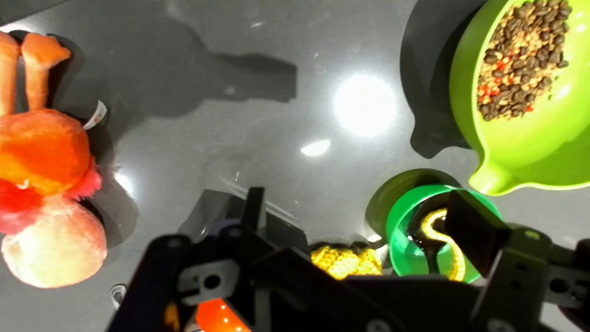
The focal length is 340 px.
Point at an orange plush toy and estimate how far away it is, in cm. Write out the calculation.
Position in the image: (54, 241)
Edges: (41, 35), (55, 287)
Span in the image = sqrt((55 - 41)**2 + (287 - 35)**2) = 252 px
True span ~ 22.5 cm
Depth = focal length * true span / span in the image = 340 * 22.5 / 252 = 30.4 cm
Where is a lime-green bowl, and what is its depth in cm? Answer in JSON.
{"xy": [531, 148], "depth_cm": 34.0}
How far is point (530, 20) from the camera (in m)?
0.310
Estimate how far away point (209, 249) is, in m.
0.113
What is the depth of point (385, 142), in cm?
35.9
